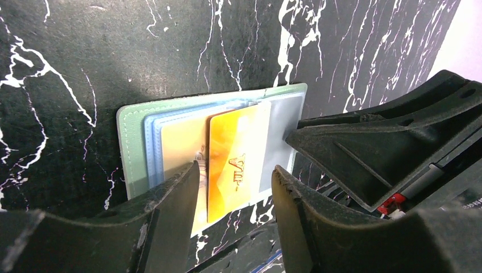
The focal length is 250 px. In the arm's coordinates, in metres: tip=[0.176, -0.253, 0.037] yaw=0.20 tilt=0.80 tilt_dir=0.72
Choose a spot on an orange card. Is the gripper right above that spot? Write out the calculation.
Orange card: pixel (232, 165)
Going straight down, the gripper lands at: (216, 157)
Error right in the image ≈ 0.014 m
Error up in the image ≈ -0.013 m
Image right, in the arm's axes = (cos(yaw), sin(yaw)) = (cos(0.20), sin(0.20)) = (0.980, 0.199)
Image up, in the arm's axes = (-sin(yaw), cos(yaw)) = (-0.199, 0.980)
Move = error right × image right + error up × image up = 0.014 × (0.980, 0.199) + (-0.013) × (-0.199, 0.980) = (0.016, -0.010) m
Goal = tip + move = (0.176, -0.253) + (0.016, -0.010) = (0.192, -0.263) m
Length of the move = √(0.016² + (-0.010)²) = 0.019 m
Lined up (within 0.02 m)? 0.019 < 0.02, so yes
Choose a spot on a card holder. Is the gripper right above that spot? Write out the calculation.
Card holder: pixel (132, 148)
Going straight down, the gripper lands at: (216, 157)
Error right in the image ≈ -0.048 m
Error up in the image ≈ 0.022 m
Image right, in the arm's axes = (cos(yaw), sin(yaw)) = (cos(0.20), sin(0.20)) = (0.980, 0.199)
Image up, in the arm's axes = (-sin(yaw), cos(yaw)) = (-0.199, 0.980)
Move = error right × image right + error up × image up = -0.048 × (0.980, 0.199) + 0.022 × (-0.199, 0.980) = (-0.051, 0.012) m
Goal = tip + move = (0.176, -0.253) + (-0.051, 0.012) = (0.125, -0.241) m
Length of the move = √((-0.051)² + 0.012²) = 0.052 m
Lined up (within 0.02 m)? 0.052 ≥ 0.02, so no
